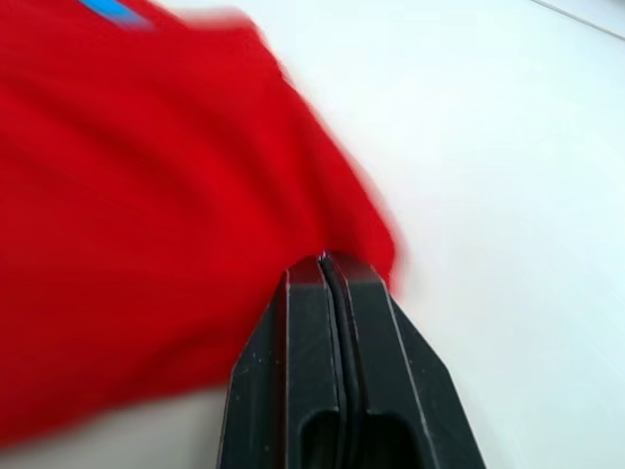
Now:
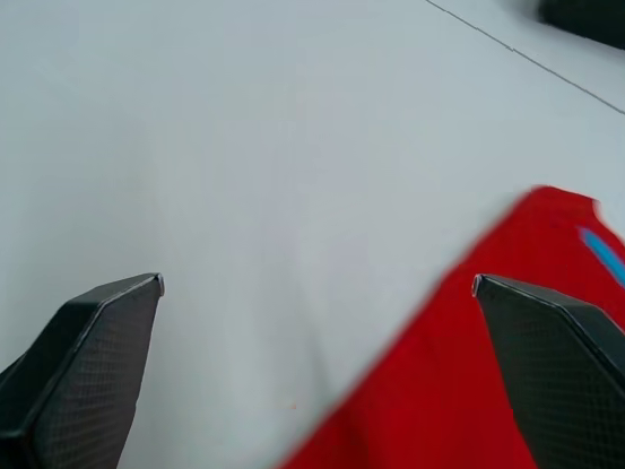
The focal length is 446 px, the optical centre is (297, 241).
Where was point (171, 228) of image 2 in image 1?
out of view
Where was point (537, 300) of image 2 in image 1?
on the gripper
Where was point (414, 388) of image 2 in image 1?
out of view
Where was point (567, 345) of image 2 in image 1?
on the gripper
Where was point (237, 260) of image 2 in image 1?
out of view
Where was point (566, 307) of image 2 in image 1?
on the gripper
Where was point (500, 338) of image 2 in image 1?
on the gripper
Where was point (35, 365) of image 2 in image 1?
on the gripper
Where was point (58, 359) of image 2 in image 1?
on the gripper
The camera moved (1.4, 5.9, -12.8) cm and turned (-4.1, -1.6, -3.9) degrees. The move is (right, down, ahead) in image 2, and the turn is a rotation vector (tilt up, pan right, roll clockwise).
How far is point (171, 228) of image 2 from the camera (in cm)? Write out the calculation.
Match in image 1: out of view, so can't triangulate
Estimated depth ~ 19.1 cm
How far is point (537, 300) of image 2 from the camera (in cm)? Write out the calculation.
Match in image 1: it moves with the camera, so can't triangulate
Estimated depth ~ 7.7 cm
